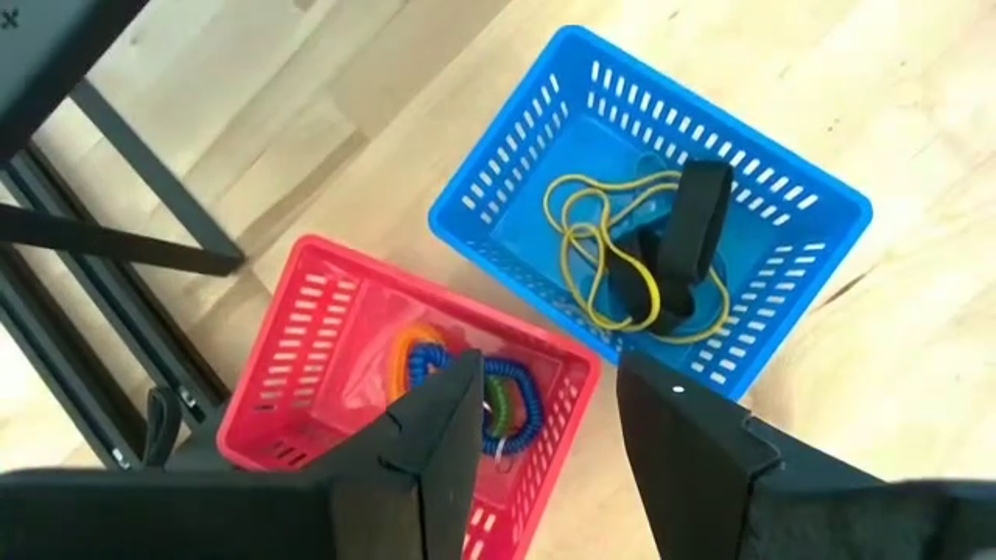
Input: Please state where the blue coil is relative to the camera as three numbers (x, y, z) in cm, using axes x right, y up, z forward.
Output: (-4.0, -3.8, 27.0)
